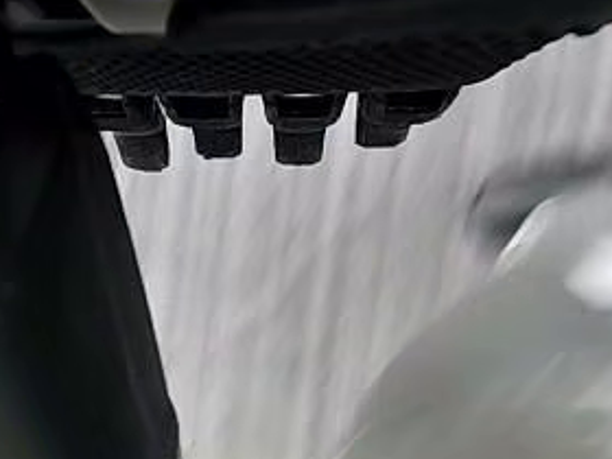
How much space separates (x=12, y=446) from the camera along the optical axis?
0.061 meters

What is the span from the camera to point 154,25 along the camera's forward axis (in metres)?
0.067

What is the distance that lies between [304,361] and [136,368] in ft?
1.464

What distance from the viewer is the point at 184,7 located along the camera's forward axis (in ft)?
0.209

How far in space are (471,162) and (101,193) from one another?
442mm

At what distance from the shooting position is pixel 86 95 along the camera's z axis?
3.39 inches

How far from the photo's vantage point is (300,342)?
0.517 metres

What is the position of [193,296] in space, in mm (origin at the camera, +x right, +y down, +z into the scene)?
(-90, 53, 515)

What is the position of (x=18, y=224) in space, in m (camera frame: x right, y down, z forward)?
(-0.027, -0.001, 0.059)

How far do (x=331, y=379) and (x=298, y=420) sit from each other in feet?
0.145

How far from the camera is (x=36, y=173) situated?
0.206 feet

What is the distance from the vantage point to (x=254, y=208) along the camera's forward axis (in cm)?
50.7

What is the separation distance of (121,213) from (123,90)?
0.016 meters

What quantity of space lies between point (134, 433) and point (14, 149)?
37mm

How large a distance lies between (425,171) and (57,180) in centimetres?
44.7

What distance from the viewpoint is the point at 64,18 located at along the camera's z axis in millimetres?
65

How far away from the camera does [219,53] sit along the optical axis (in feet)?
0.242

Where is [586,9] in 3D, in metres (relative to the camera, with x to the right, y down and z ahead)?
(0.028, -0.022, 0.072)
